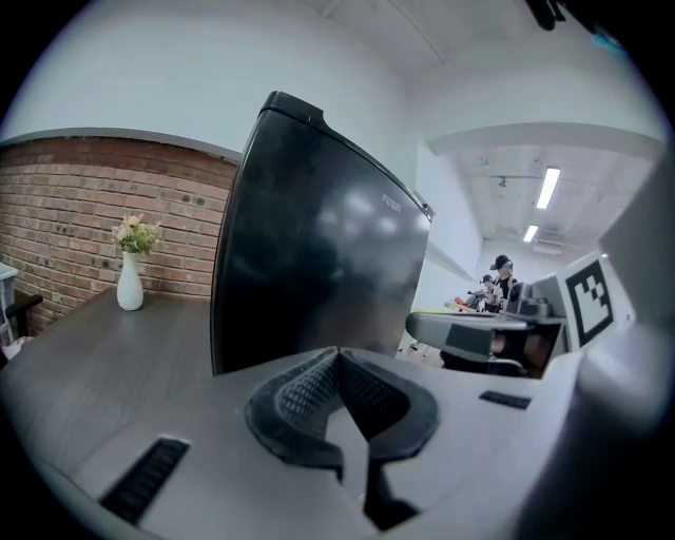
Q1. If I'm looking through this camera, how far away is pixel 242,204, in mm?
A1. 125

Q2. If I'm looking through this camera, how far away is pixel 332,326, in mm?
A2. 215

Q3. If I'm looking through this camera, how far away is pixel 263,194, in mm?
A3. 133

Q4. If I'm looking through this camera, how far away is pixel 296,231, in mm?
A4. 159

